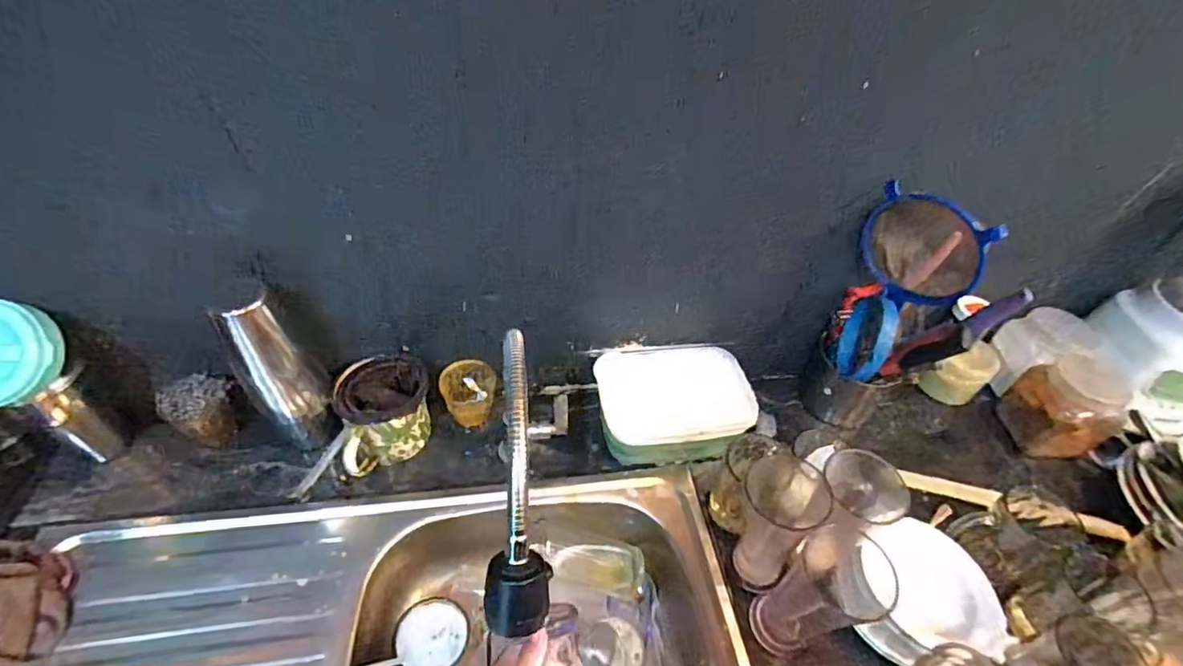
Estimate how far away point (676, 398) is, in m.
0.690
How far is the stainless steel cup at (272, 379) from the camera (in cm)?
62.7
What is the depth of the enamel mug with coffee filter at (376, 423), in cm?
67.8
